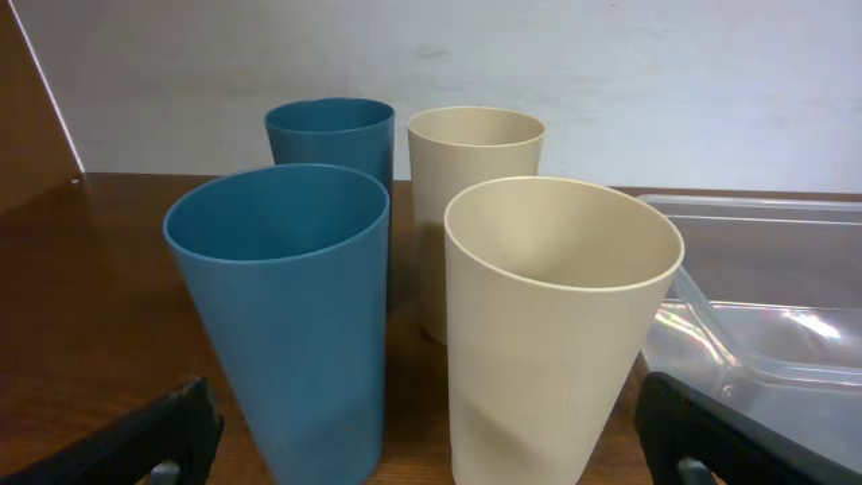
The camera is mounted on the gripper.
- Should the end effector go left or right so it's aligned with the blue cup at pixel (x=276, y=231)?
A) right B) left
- B)
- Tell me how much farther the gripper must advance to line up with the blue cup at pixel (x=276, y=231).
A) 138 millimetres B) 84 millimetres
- A)
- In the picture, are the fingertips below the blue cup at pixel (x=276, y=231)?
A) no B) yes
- B)
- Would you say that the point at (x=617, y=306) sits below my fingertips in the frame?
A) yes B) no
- B)
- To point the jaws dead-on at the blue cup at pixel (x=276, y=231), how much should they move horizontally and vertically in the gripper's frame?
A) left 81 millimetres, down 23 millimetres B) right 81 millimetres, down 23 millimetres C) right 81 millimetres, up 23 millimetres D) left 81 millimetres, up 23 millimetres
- A)
